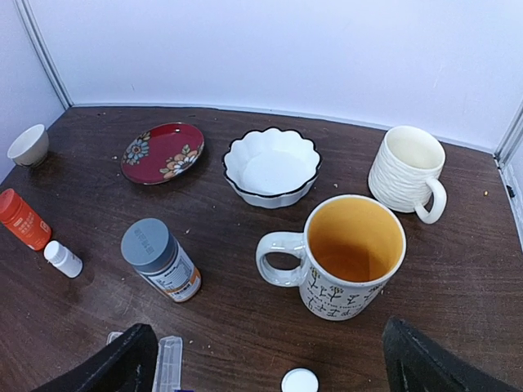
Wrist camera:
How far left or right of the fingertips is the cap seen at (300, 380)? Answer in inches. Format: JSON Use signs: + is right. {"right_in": 1.1}
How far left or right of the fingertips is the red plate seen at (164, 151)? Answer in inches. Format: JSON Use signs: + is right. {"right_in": -7.2}
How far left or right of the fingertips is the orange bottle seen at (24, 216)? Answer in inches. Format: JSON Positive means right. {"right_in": -14.8}
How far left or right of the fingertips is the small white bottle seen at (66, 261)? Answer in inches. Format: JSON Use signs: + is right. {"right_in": -10.9}
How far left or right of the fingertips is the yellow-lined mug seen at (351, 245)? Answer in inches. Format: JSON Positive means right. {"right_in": 3.6}
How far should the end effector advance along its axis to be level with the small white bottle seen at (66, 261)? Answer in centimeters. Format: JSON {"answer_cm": 18.0}
